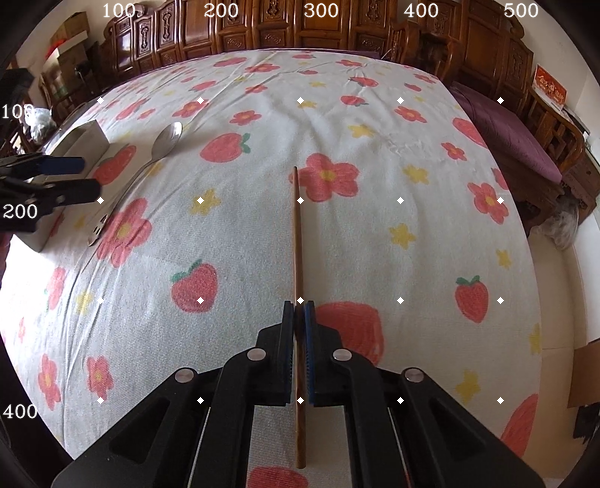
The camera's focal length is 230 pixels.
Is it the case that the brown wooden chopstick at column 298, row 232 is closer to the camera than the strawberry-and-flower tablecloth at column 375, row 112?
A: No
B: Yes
B
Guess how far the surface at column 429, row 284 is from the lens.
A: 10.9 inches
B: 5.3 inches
B
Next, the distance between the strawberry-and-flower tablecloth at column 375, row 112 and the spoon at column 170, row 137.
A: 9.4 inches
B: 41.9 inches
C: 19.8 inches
A
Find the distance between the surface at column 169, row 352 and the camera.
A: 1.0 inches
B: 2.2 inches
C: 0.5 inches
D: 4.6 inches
D
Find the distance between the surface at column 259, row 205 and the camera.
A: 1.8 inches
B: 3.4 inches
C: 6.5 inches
C
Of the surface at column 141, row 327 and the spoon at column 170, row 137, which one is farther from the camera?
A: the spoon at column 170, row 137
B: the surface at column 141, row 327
A
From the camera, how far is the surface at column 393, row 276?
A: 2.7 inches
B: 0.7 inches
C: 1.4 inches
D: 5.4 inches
D
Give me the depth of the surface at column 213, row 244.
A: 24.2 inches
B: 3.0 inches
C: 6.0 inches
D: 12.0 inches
C
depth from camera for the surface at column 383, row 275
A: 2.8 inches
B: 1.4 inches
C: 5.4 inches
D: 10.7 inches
C
